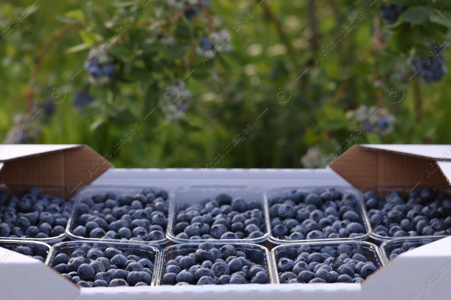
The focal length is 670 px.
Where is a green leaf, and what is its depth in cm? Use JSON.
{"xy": [417, 15], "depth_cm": 89.2}
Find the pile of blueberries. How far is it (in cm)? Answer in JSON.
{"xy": [214, 267], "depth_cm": 72.7}
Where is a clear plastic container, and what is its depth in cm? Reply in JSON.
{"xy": [245, 248], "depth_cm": 76.7}
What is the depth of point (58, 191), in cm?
89.6
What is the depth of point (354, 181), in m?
0.91
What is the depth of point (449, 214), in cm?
82.6
